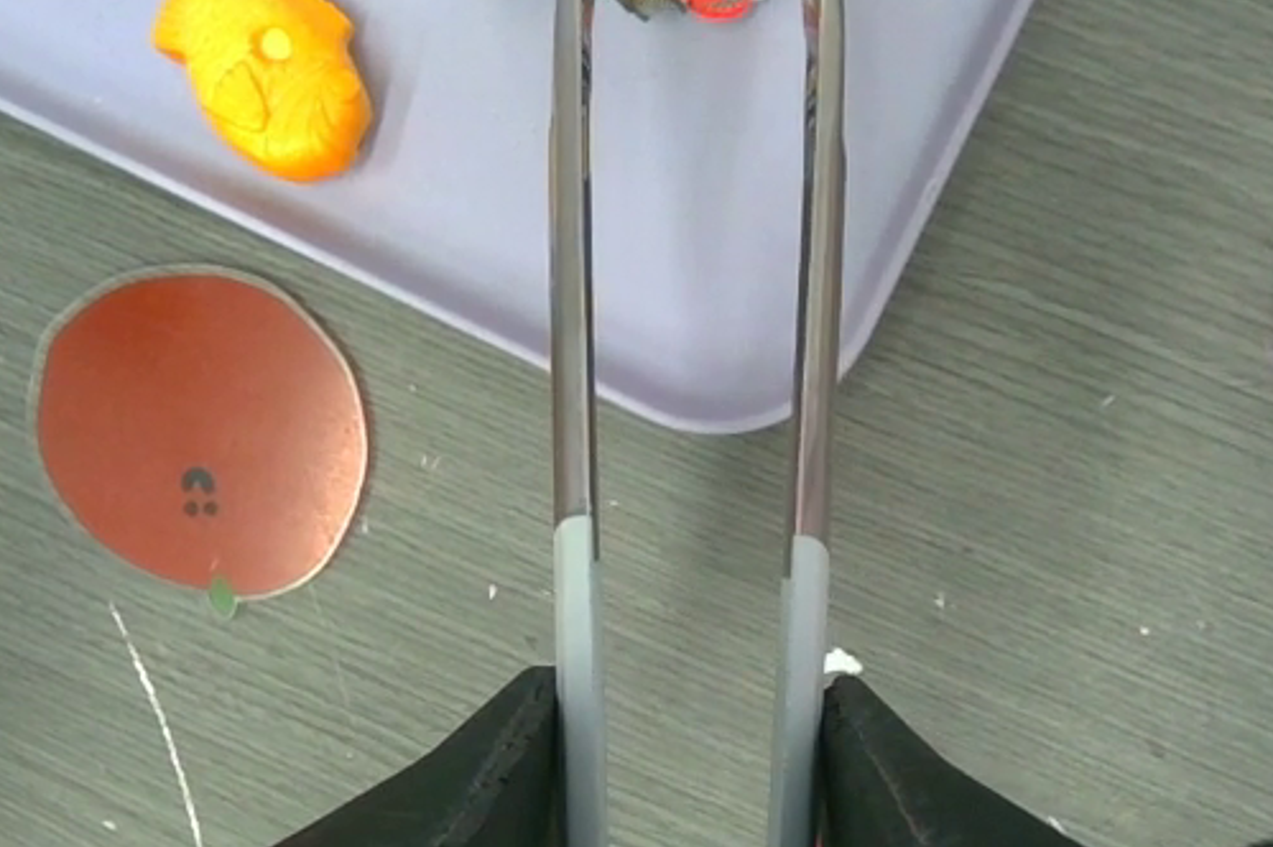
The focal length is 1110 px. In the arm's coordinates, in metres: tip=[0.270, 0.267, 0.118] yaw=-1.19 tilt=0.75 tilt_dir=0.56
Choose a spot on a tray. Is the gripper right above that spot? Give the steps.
Tray: at (11, 14)
Where the gripper would land: (766, 578)
Gap right in the image ≈ -0.174 m
Gap up in the image ≈ 0.129 m
Image right, in the arm's axes = (cos(yaw), sin(yaw)) = (cos(-1.19), sin(-1.19)) = (0.372, -0.928)
Image up, in the arm's axes = (-sin(yaw), cos(yaw)) = (0.928, 0.372)
Move = gap right * image right + gap up * image up = -0.174 * (0.372, -0.928) + 0.129 * (0.928, 0.372) = (0.055, 0.209) m
Goal = tip + move = (0.270, 0.267) + (0.055, 0.209) = (0.325, 0.476) m
Length of the move = sqrt(0.055^2 + 0.209^2) = 0.216 m
Lined up (within 0.02 m)? 0.216 >= 0.02, so no
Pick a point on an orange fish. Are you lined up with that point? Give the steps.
Orange fish: at (258, 39)
Where the gripper would land: (766, 578)
Gap right in the image ≈ -0.104 m
Gap up in the image ≈ 0.115 m
Image right, in the arm's axes = (cos(yaw), sin(yaw)) = (cos(-1.19), sin(-1.19)) = (0.372, -0.928)
Image up, in the arm's axes = (-sin(yaw), cos(yaw)) = (0.928, 0.372)
Move = gap right * image right + gap up * image up = -0.104 * (0.372, -0.928) + 0.115 * (0.928, 0.372) = (0.068, 0.139) m
Goal = tip + move = (0.270, 0.267) + (0.068, 0.139) = (0.338, 0.406) m
Length of the move = sqrt(0.068^2 + 0.139^2) = 0.155 m
Lined up (within 0.02 m)? 0.155 >= 0.02, so no
